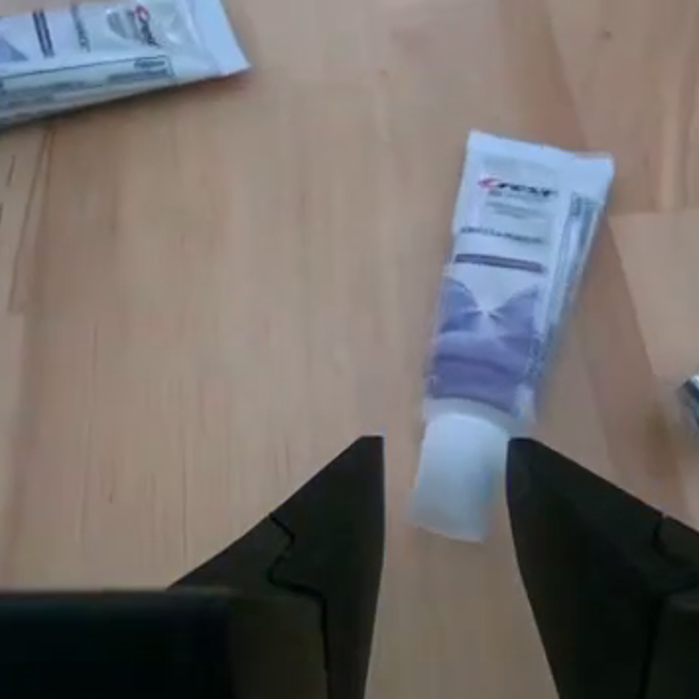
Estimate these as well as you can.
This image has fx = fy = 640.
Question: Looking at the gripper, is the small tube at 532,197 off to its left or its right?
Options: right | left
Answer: right

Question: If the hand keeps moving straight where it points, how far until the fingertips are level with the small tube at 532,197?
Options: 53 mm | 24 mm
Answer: 53 mm

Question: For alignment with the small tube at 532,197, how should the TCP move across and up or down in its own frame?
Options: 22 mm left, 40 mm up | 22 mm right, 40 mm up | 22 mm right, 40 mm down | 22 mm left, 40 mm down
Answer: 22 mm right, 40 mm up

